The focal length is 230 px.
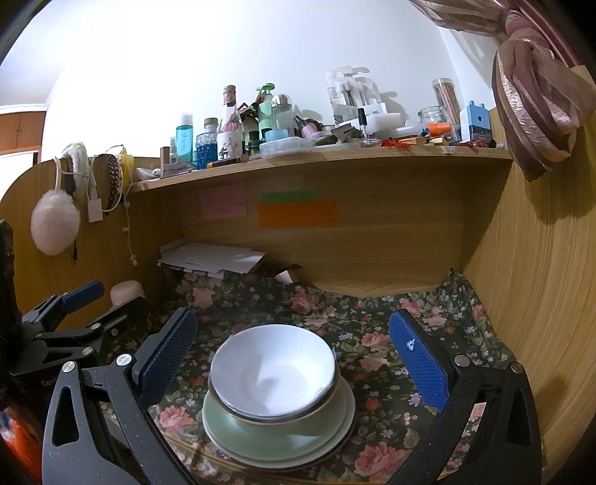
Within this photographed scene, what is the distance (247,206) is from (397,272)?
0.42 metres

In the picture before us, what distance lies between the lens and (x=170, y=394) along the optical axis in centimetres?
27.5

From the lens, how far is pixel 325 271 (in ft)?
1.90

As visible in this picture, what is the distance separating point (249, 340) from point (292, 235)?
1.076ft

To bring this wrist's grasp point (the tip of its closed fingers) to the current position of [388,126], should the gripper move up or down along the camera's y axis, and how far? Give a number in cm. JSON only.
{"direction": "up", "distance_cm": 23.3}

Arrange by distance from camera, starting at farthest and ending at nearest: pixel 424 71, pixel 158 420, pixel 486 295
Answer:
1. pixel 424 71
2. pixel 486 295
3. pixel 158 420

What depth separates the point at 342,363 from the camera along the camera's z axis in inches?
13.81

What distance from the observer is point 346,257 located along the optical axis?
55.4cm

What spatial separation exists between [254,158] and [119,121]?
0.82 metres

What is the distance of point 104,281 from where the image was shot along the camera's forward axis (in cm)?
38.3

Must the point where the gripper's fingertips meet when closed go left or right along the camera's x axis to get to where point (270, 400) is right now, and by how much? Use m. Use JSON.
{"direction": "left", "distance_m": 0.025}

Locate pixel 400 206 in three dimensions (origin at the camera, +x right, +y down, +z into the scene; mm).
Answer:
(254, -94, 489)

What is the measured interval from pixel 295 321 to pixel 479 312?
1.315 ft

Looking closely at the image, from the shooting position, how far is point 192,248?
57.7 cm

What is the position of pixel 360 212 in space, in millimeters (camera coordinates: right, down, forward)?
(163, -81, 519)

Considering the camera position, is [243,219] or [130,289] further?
[243,219]

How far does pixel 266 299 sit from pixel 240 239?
195 mm

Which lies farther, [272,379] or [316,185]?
[316,185]

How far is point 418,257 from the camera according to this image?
1.657 feet

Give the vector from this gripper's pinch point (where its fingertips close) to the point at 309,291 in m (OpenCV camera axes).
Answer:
(0.044, 0.068, 0.409)

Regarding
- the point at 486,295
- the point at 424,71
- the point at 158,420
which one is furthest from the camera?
the point at 424,71

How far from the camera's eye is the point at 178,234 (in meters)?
0.64

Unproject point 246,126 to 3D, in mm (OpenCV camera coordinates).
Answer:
(-101, -274, 467)

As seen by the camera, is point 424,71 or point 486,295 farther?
point 424,71

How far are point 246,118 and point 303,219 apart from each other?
0.925 feet

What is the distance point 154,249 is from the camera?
0.54 meters

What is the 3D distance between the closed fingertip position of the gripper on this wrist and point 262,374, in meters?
0.20
